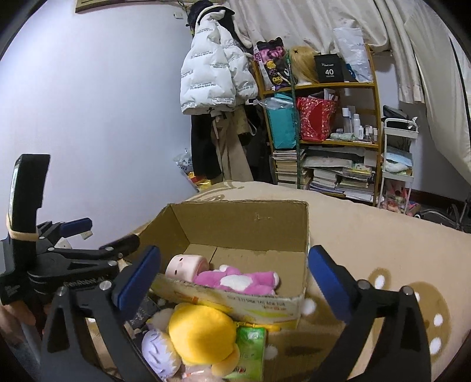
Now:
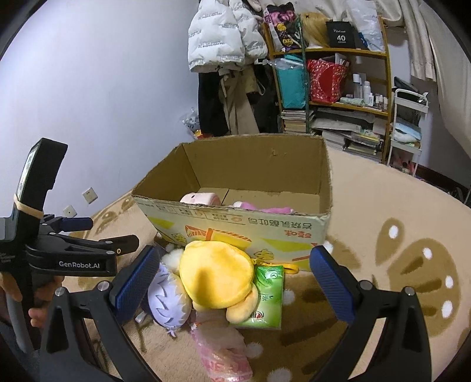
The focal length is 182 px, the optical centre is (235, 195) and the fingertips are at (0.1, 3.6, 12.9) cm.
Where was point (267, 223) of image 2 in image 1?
[244, 300]
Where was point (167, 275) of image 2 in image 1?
[158, 334]
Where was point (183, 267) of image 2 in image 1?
[172, 330]
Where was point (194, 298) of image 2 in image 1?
[182, 356]
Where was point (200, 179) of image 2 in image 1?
[189, 237]
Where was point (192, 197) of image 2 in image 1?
[180, 260]
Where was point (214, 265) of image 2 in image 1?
[200, 328]
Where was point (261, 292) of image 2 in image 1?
[243, 351]
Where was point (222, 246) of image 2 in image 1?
[207, 311]
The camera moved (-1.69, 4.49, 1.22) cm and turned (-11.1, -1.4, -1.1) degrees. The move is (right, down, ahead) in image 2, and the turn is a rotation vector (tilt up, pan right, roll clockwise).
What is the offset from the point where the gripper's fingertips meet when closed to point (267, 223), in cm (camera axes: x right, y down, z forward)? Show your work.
Match in image 1: (244, 300)
Lens distortion: too large to triangulate
Estimated depth ≈ 15.7 cm
Right of the camera ≈ 2.9 cm
Down from the camera ≈ 2.5 cm
From the fingertips = (right, down, depth) − fingertips = (2.9, 2.5, 15.7) − (0.1, 3.6, 12.9) = (2.8, -1.1, 2.8) cm
Is that point where the fingertips would close? no
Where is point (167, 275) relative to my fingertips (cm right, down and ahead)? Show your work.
Match in image 1: (158, 334)
Lens distortion: too large to triangulate
Estimated depth ≈ 16.5 cm
Right of the camera ≈ -7.0 cm
Down from the camera ≈ 8.2 cm
From the fingertips = (right, down, depth) − fingertips = (-7.0, 8.2, 16.5) − (0.1, 3.6, 12.9) = (-7.1, 4.6, 3.6) cm
Is that point where the fingertips would close? no
